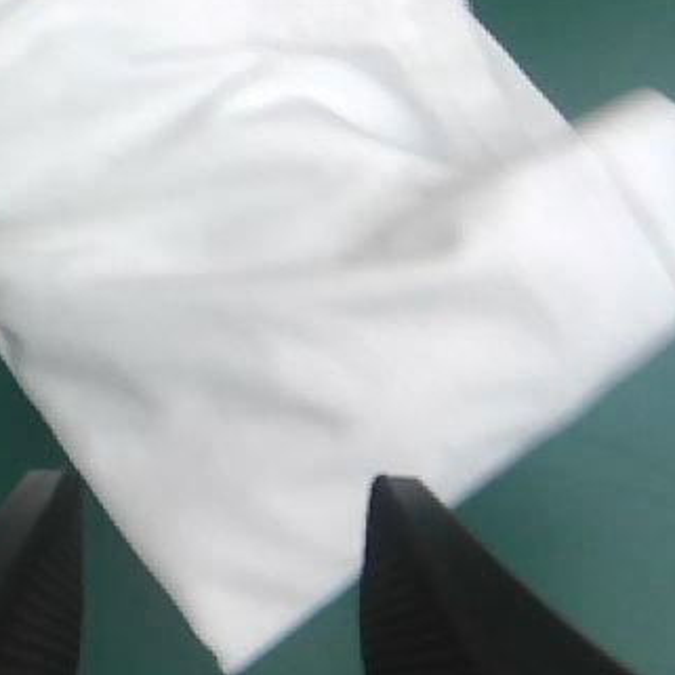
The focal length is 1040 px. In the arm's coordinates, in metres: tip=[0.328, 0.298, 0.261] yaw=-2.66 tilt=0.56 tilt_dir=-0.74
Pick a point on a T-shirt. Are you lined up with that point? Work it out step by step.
T-shirt: at (213, 221)
Spot straight below the gripper: (335, 495)
Gap right in the picture ~ -0.033 m
Gap up in the picture ~ 0.073 m
Picture right, in the arm's axes = (cos(yaw), sin(yaw)) = (cos(-2.66), sin(-2.66)) = (-0.886, -0.463)
Picture up, in the arm's axes = (-sin(yaw), cos(yaw)) = (0.463, -0.886)
Move = gap right * picture right + gap up * picture up = -0.033 * (-0.886, -0.463) + 0.073 * (0.463, -0.886) = (0.063, -0.049) m
Target = tip + move = (0.328, 0.298) + (0.063, -0.049) = (0.391, 0.249) m
Length of the move = sqrt(0.063**2 + (-0.049)**2) = 0.080 m
Lined up (within 0.02 m)? 0.080 >= 0.02, so no
